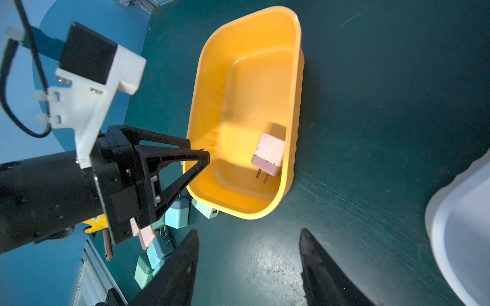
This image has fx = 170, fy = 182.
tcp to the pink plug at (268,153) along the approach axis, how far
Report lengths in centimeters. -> 14.0 centimeters
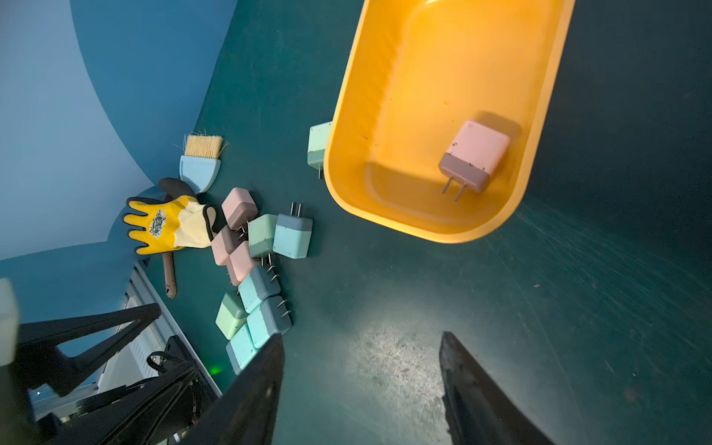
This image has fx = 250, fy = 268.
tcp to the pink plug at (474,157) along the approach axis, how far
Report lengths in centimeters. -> 14.2 centimeters
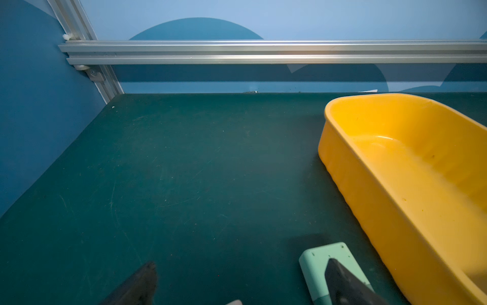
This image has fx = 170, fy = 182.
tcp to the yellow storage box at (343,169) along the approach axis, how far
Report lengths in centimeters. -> 11.0 centimeters
